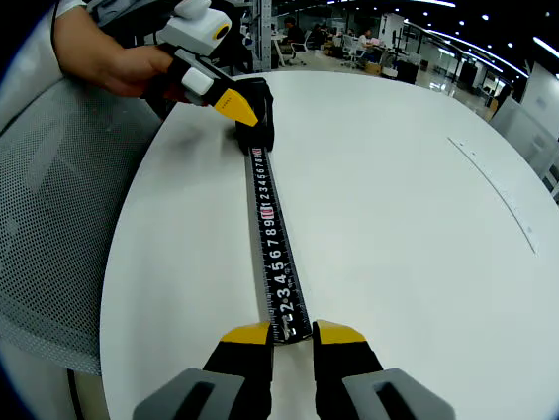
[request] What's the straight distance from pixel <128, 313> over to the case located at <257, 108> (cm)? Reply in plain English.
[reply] Around 24.5 cm.
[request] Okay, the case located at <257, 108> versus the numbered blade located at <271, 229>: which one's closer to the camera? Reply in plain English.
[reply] The closer one is the numbered blade.
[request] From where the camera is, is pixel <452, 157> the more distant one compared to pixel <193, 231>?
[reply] yes
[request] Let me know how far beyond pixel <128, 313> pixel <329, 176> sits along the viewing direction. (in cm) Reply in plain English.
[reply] The gap is 9.9 cm.
